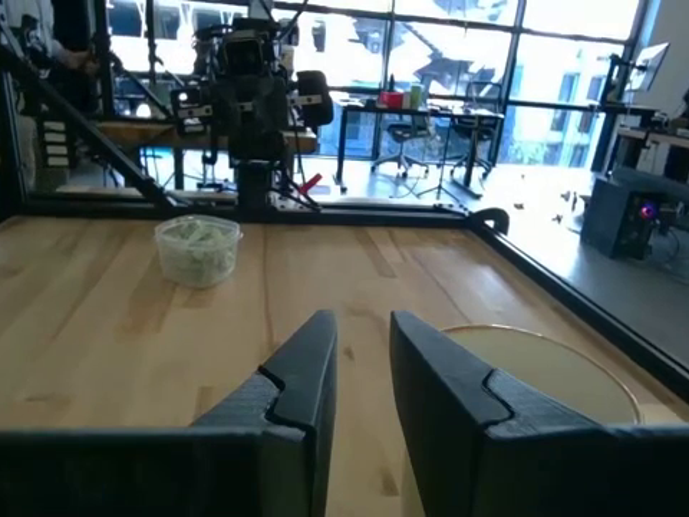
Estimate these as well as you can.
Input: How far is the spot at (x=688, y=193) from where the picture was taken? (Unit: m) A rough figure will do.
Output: 2.88 m
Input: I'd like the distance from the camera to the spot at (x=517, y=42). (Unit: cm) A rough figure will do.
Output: 410 cm
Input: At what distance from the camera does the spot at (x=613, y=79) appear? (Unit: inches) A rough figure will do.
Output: 143 in
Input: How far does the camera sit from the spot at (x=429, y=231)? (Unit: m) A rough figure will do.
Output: 0.77 m
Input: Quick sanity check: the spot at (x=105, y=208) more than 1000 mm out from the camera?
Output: No
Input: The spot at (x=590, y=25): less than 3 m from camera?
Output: No
